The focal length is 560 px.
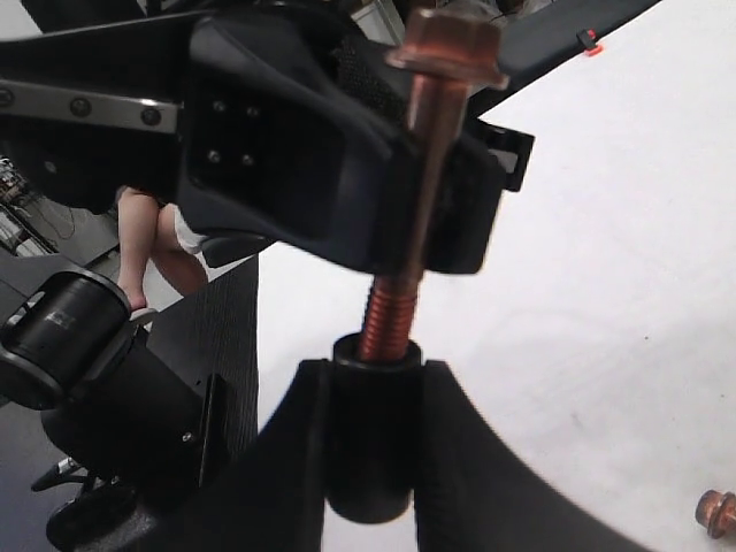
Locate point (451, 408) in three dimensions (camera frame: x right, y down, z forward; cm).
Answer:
(1.4, 2.8, 10.0)

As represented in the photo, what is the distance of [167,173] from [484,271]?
32.0cm

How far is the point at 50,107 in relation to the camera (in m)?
0.14

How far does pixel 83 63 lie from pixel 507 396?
0.928 feet

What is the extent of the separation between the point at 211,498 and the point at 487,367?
0.31 meters

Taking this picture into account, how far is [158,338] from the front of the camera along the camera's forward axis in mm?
660

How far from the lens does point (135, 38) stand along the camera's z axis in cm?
13.4

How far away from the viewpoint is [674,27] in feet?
1.92

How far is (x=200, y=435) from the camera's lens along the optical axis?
456 millimetres

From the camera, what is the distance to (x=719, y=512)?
224 mm

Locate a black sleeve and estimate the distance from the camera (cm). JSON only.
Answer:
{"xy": [370, 437], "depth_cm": 10.6}

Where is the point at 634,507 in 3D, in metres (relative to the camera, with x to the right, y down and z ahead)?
(0.116, 0.115, 0.255)

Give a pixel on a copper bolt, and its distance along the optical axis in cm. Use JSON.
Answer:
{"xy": [435, 161], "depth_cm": 9.6}

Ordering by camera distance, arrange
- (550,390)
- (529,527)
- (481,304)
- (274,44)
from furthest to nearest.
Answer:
(481,304) > (550,390) > (274,44) > (529,527)

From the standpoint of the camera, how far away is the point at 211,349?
22.60 inches

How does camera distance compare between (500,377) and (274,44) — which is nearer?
(274,44)

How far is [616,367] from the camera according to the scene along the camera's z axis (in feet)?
1.03

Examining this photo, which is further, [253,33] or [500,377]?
[500,377]

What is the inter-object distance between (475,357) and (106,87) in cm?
29.3
